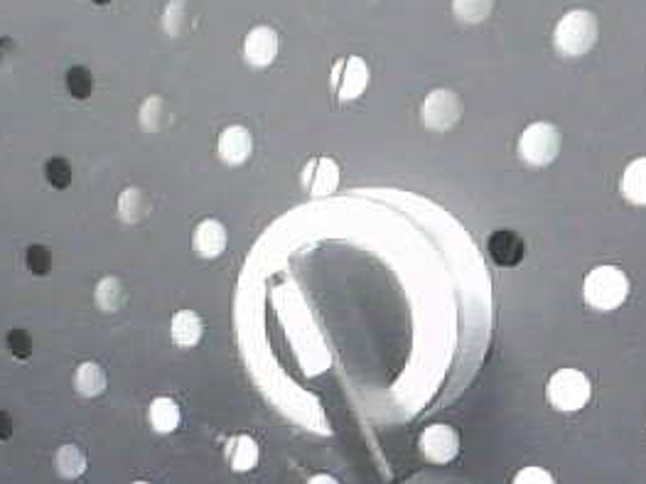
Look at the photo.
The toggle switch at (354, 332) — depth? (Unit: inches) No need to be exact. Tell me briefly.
Measured from the camera, the toggle switch at (354, 332) is 7 inches away.

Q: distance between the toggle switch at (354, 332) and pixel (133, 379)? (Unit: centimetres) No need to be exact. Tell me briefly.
The straight-line distance between the toggle switch at (354, 332) and pixel (133, 379) is 6 centimetres.

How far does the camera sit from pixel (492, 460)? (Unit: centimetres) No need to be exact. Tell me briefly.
From the lens, pixel (492, 460) is about 20 centimetres away.

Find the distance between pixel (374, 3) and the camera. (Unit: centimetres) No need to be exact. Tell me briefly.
The range from the camera to pixel (374, 3) is 20 centimetres.

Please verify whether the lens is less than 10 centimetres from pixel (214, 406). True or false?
false

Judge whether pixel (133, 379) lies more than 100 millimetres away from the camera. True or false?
true

